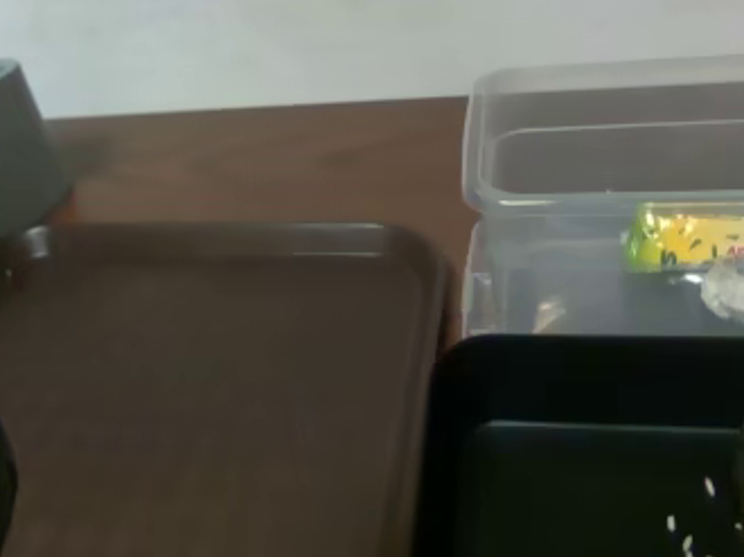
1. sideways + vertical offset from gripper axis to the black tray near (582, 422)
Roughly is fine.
right by 9 centimetres; down by 14 centimetres
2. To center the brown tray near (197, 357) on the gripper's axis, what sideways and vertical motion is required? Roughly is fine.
left by 8 centimetres; down by 15 centimetres
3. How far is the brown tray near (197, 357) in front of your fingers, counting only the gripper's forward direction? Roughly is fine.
23 centimetres
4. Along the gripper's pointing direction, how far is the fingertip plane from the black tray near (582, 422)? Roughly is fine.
17 centimetres
